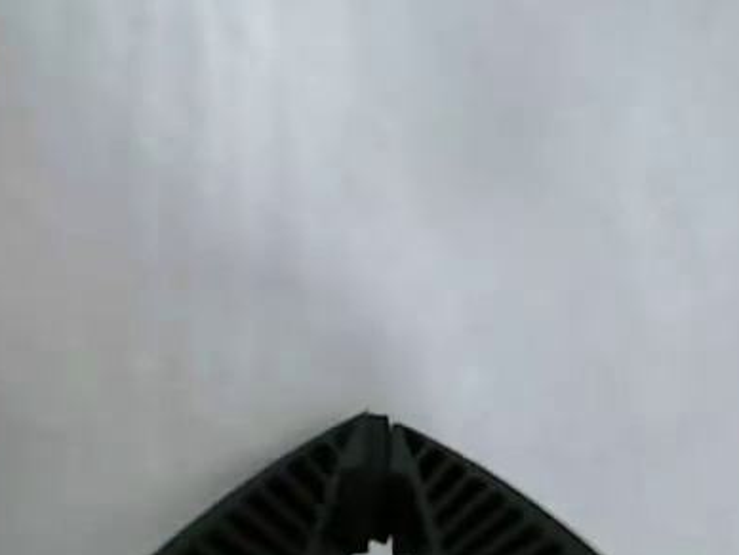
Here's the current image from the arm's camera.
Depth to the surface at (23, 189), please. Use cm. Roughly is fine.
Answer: In camera coordinates, the surface at (23, 189) has a depth of 13 centimetres.
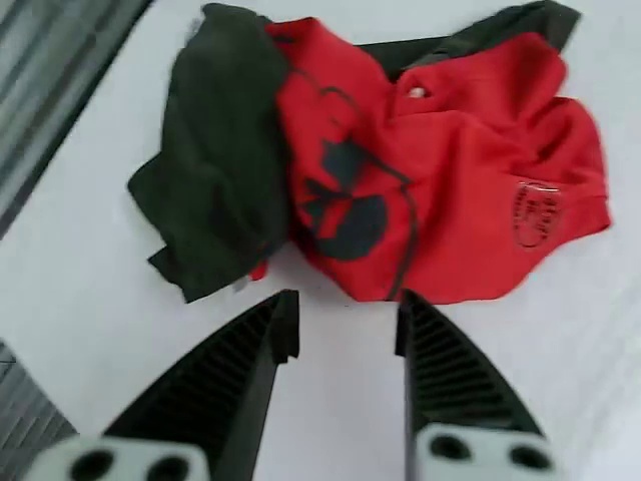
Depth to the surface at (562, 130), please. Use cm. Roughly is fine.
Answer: In camera coordinates, the surface at (562, 130) has a depth of 22 centimetres.
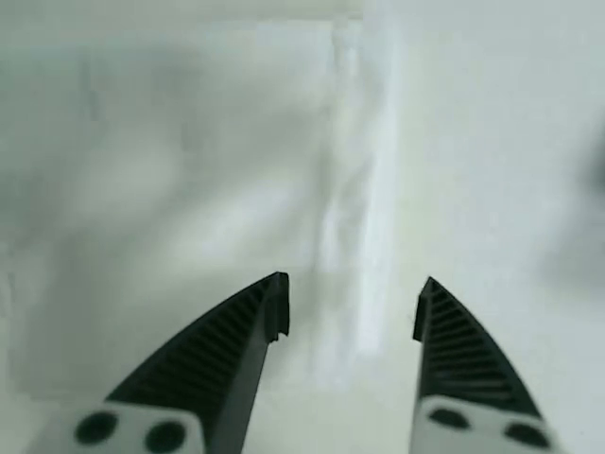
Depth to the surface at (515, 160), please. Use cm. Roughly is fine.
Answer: In camera coordinates, the surface at (515, 160) has a depth of 17 centimetres.
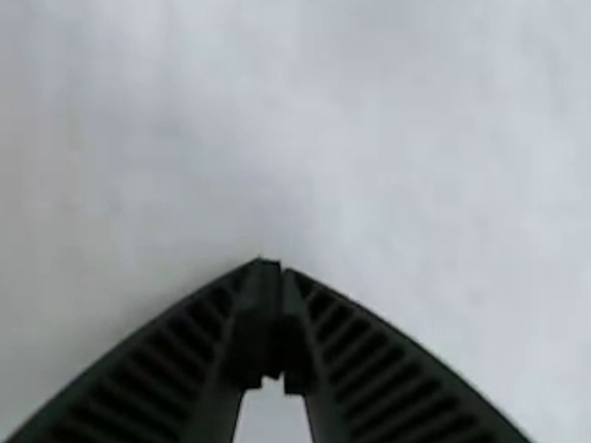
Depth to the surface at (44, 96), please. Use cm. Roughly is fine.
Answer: In camera coordinates, the surface at (44, 96) has a depth of 12 centimetres.
